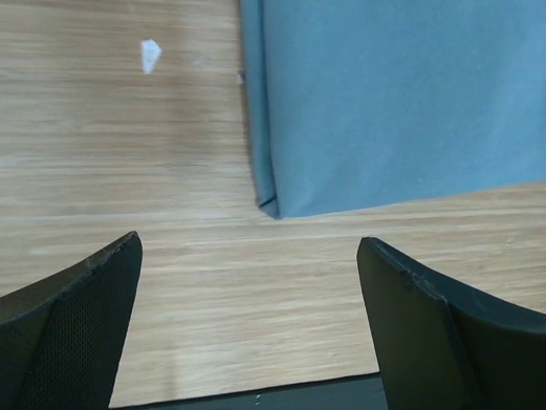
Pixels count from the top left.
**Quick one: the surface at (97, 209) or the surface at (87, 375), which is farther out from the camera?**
The surface at (97, 209).

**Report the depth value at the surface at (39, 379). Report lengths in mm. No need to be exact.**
78 millimetres.

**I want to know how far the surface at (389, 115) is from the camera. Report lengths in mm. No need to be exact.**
227 millimetres.

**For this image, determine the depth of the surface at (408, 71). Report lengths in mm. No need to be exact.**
220 millimetres.

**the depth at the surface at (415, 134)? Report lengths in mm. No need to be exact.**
237 millimetres.

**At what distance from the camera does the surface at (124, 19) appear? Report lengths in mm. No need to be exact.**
189 millimetres.

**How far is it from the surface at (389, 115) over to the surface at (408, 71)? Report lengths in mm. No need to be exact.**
25 millimetres.

